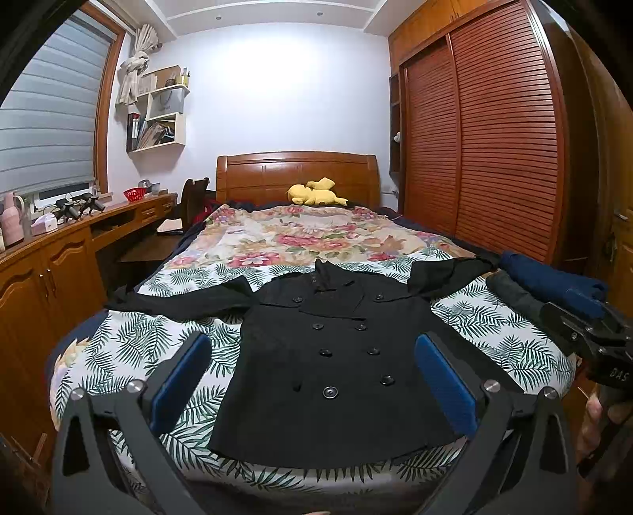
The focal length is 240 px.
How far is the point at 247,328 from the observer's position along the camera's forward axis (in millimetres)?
502

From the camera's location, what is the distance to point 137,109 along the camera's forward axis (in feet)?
4.798

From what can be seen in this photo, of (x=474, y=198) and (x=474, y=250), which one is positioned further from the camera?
(x=474, y=198)

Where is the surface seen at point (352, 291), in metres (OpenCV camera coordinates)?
(0.111, 0.080, 0.687)

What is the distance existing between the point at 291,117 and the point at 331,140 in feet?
1.434

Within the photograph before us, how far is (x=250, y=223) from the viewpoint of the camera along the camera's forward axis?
1566 millimetres

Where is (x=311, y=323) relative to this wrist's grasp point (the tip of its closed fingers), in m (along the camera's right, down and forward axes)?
(-0.006, 0.103, 0.420)

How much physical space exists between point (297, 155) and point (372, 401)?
208.5 cm

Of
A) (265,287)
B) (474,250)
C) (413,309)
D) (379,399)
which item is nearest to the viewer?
(379,399)

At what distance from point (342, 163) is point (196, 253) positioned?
5.156ft

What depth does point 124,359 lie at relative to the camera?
0.361 metres

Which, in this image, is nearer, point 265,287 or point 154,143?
point 265,287

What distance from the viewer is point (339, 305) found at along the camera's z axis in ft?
2.038

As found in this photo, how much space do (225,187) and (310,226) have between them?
38.05 inches

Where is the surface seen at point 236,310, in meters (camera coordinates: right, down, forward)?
(-0.188, 0.115, 0.564)

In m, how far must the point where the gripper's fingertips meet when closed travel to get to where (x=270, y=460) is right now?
0.238

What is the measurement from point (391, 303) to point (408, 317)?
0.076 metres

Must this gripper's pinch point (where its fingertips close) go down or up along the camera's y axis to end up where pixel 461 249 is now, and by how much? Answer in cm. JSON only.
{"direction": "up", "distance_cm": 9.5}

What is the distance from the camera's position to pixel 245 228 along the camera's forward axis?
147.7 cm

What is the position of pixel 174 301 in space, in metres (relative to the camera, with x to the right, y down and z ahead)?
(-0.382, 0.105, 0.584)

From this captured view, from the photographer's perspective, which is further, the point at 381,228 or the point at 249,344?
the point at 381,228

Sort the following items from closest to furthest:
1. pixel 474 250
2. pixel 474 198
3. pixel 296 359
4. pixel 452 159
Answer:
pixel 296 359, pixel 474 250, pixel 474 198, pixel 452 159

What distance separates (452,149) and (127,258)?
210.7 cm

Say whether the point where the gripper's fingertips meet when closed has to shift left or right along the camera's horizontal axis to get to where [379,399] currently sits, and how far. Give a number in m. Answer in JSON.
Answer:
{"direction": "right", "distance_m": 0.099}

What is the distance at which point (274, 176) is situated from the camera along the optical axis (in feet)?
6.570

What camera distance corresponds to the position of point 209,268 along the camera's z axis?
2.703 ft

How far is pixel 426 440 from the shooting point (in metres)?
0.236
